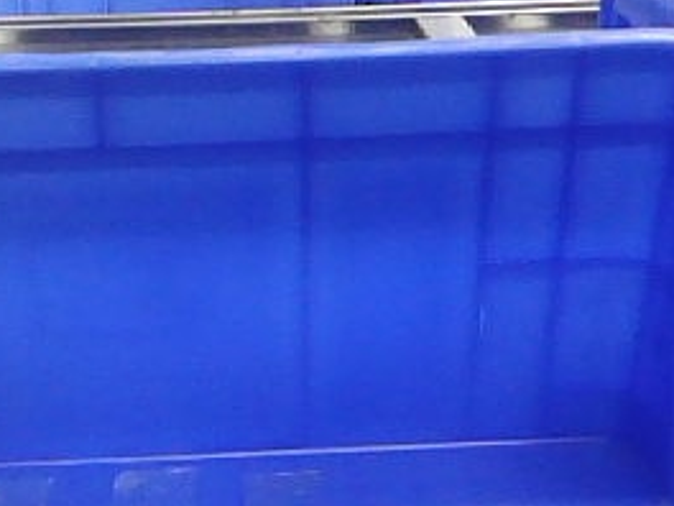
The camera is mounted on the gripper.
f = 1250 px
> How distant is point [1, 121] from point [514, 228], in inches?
Estimated: 6.9 inches.
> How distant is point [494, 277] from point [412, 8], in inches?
Estimated: 23.9 inches.
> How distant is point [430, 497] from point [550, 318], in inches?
Estimated: 3.0 inches.
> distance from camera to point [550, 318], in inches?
The camera is 17.6 inches from point [550, 318].
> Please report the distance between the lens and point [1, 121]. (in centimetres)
Around 40.1 centimetres.
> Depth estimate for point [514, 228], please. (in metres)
Its depth is about 0.433 metres.
